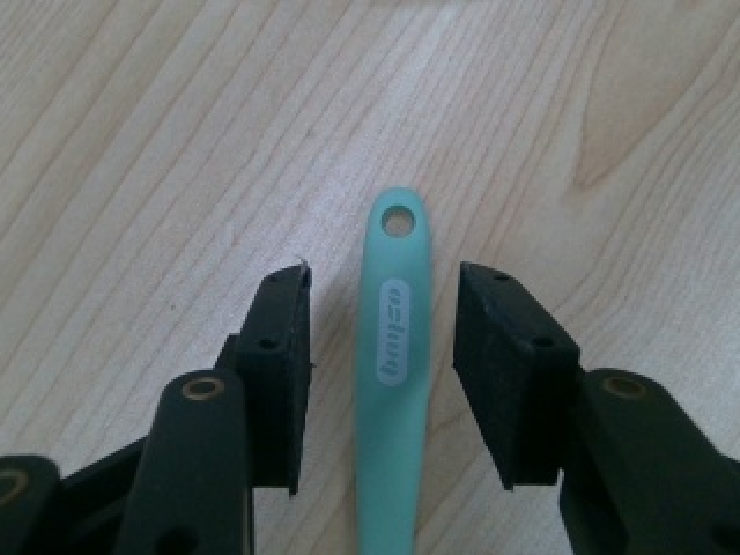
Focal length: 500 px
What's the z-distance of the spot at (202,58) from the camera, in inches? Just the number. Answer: 5.1
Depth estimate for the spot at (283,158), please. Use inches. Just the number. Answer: 5.1
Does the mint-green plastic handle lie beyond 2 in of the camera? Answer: Yes
